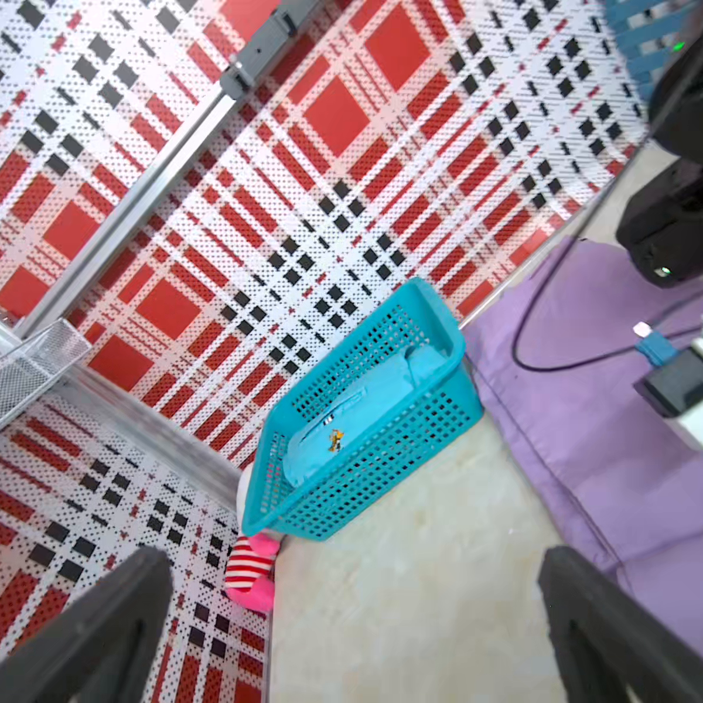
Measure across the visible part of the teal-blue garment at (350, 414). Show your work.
True size ≈ 26.3 cm
Opposite edges: (283, 471), (432, 347)
Apparent size = √((432 - 283)² + (471 - 347)²) = 194 px
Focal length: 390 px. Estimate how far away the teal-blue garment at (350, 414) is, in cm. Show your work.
Depth = focal length · true size / apparent size = 390 · 26.3 / 194 = 52.9 cm
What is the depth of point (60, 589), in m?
0.42
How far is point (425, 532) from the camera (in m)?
0.42
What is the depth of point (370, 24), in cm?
51.5
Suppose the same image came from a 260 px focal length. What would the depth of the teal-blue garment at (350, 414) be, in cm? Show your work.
Depth = focal length · true size / apparent size = 260 · 26.3 / 194 = 35.2 cm
